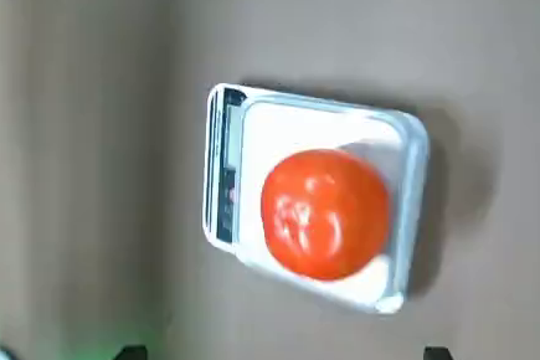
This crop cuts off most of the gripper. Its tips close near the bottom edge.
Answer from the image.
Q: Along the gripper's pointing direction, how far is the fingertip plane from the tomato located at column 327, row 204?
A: Roughly 13 cm.
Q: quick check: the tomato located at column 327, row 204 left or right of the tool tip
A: Right, judging by the image.
